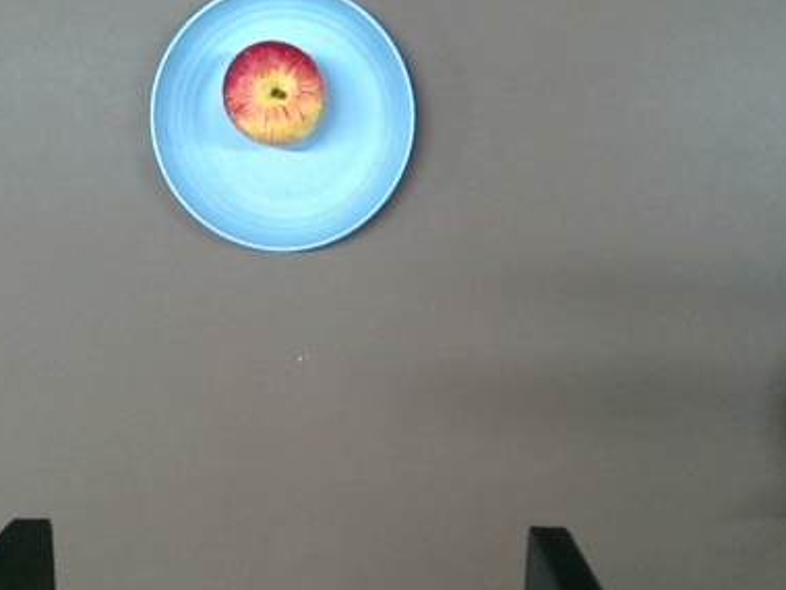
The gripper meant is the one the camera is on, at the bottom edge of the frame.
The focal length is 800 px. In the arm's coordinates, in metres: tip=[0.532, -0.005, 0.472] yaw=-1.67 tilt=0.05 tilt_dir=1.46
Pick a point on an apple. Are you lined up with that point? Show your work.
Apple: pixel (274, 79)
Going straight down, the gripper lands at: (360, 294)
Offset right in the picture ≈ -0.055 m
Offset up in the picture ≈ 0.159 m
Picture right, in the arm's axes = (cos(yaw), sin(yaw)) = (cos(-1.67), sin(-1.67)) = (-0.099, -0.995)
Picture up, in the arm's axes = (-sin(yaw), cos(yaw)) = (0.995, -0.099)
Move = offset right · picture right + offset up · picture up = -0.055 · (-0.099, -0.995) + 0.159 · (0.995, -0.099) = (0.164, 0.039) m
New position = tip + move = (0.532, -0.005) + (0.164, 0.039) = (0.696, 0.034) m
Length of the move = √(0.164² + 0.039²) = 0.169 m
Lined up (within 0.02 m)? 0.169 ≥ 0.02, so no
